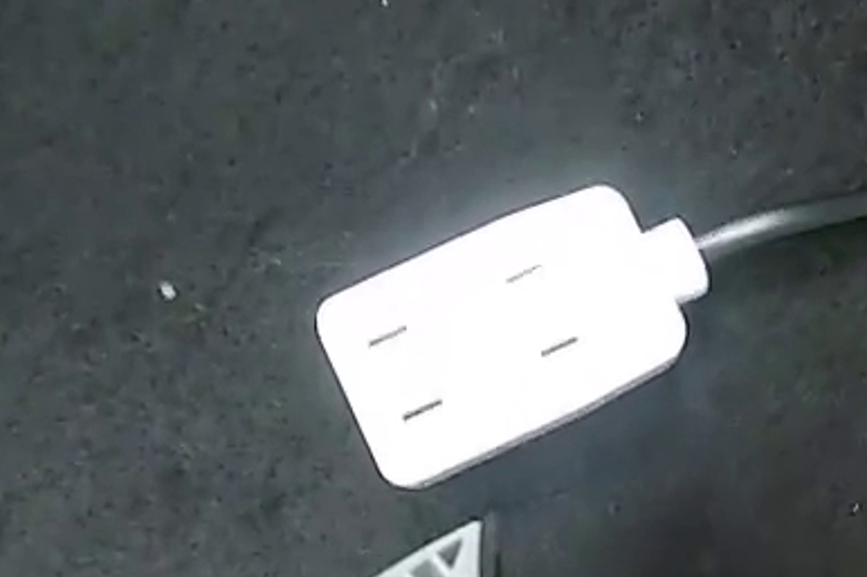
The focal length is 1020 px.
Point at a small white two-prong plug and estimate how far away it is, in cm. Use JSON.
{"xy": [502, 333], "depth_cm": 14.7}
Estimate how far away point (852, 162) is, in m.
0.167
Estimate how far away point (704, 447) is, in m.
0.164
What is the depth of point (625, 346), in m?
0.147
